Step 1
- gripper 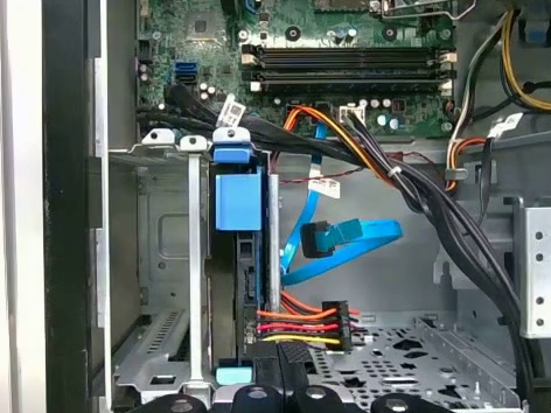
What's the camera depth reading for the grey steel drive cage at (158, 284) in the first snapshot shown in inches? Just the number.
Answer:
14.5
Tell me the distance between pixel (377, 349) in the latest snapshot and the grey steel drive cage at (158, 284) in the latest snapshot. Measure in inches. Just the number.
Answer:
6.8
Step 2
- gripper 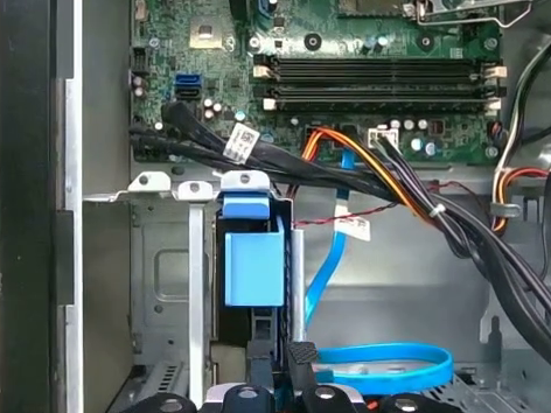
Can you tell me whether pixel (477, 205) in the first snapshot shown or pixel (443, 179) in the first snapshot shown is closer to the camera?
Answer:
pixel (477, 205) in the first snapshot shown
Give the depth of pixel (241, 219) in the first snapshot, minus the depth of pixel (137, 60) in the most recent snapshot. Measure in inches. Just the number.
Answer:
-2.9
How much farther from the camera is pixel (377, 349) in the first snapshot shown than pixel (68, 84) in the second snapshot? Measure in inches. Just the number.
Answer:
7.1
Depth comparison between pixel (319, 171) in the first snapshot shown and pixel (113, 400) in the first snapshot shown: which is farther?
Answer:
pixel (319, 171) in the first snapshot shown
